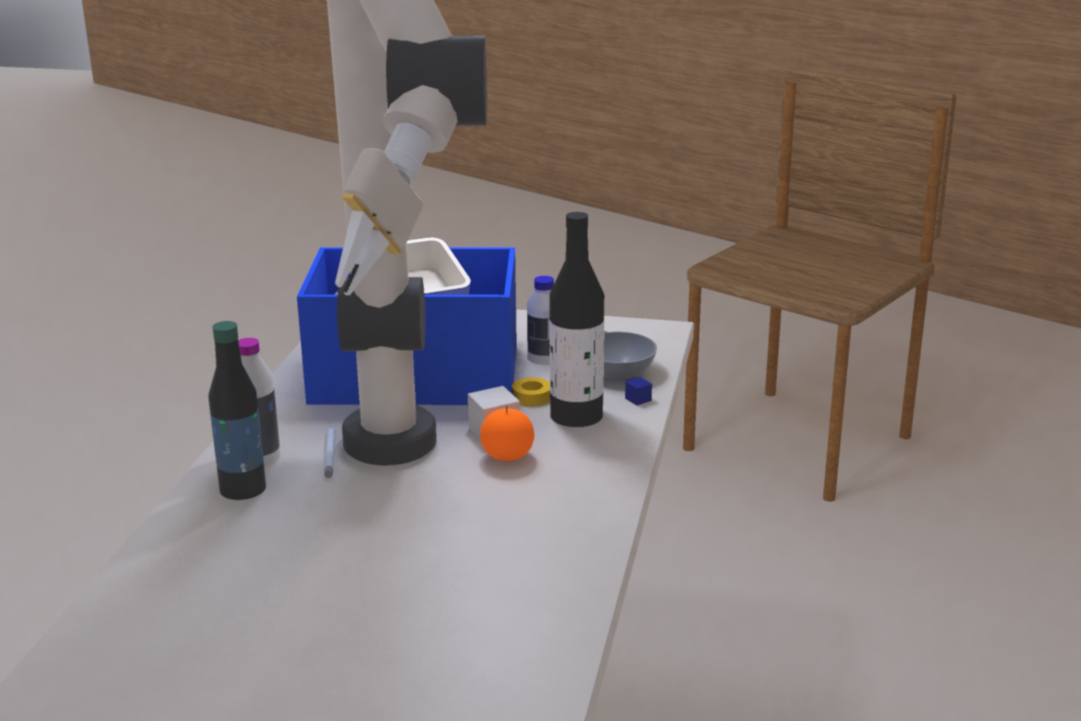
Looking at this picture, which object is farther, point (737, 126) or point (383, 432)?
point (737, 126)

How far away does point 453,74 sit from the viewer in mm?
1519

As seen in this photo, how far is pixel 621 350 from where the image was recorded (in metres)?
2.17

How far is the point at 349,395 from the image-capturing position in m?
2.04

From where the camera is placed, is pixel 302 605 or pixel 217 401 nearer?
pixel 302 605

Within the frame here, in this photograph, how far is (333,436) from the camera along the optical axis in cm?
193.9

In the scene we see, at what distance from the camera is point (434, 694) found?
1.45 metres

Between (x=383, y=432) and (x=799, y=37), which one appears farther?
(x=799, y=37)

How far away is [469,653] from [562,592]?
0.15 m

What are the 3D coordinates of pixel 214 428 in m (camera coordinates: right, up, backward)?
(-0.410, -0.086, -1.770)

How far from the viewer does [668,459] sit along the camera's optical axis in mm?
3346

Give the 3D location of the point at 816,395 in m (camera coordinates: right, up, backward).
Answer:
(0.716, -0.091, -3.650)

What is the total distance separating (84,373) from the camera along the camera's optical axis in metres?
3.81

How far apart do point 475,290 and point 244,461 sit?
0.53m

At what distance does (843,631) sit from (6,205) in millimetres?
3647

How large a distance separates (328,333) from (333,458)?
206mm

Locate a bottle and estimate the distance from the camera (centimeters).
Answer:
(539, 321), 213.8 centimeters

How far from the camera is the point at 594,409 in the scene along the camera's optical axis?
77.80 inches
